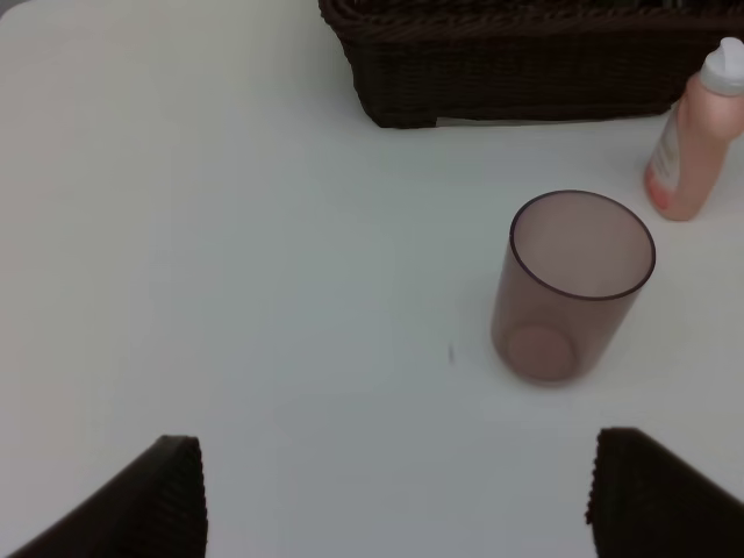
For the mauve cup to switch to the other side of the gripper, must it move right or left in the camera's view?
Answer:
left
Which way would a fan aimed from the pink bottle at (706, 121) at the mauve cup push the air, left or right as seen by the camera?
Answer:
left
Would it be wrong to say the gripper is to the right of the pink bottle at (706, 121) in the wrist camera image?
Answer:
yes
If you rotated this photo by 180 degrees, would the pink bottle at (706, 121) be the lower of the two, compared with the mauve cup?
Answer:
yes
